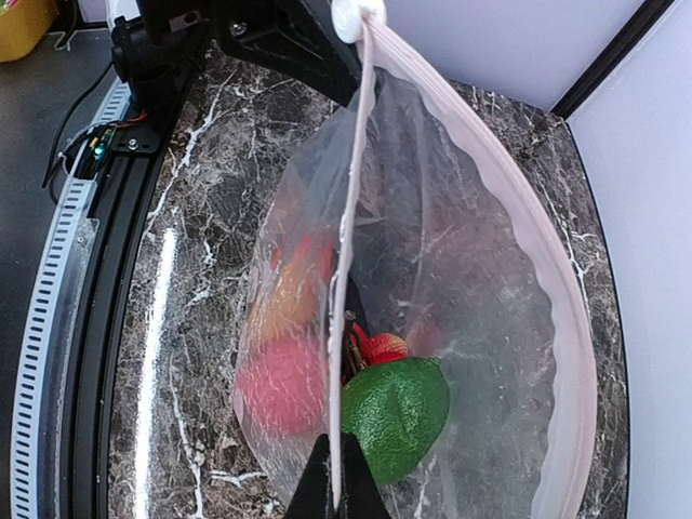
From the lens, point (109, 281) is about 0.356 m away.
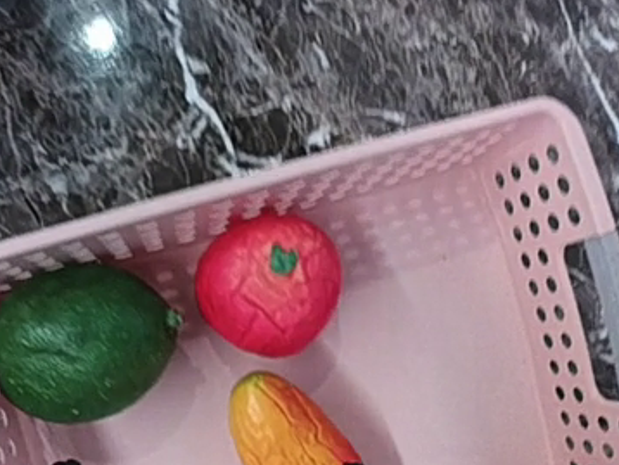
From the lens, point (294, 427) is about 0.237 m away.
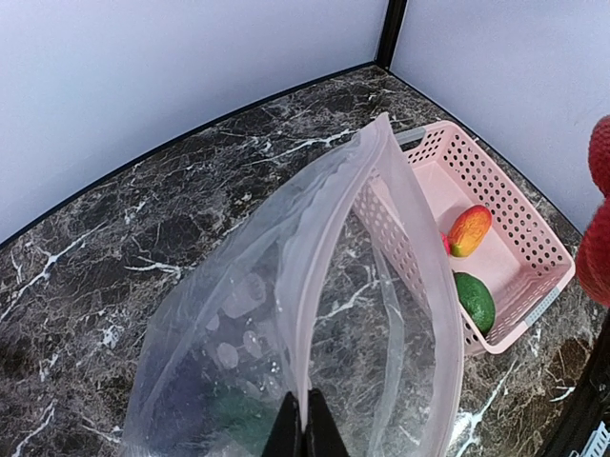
From the lens, point (545, 284) is about 0.345 m away.
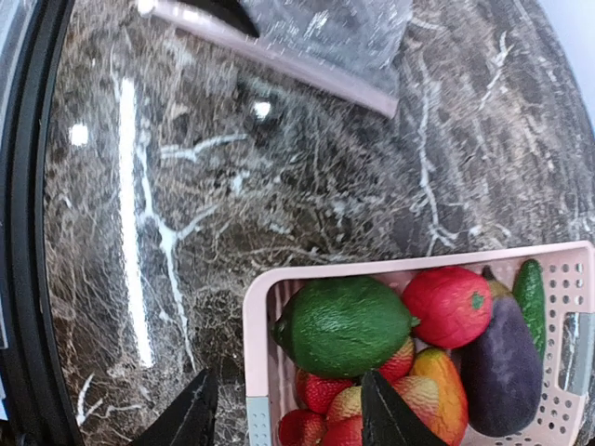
From the lens, point (344, 355) is about 0.171 m away.
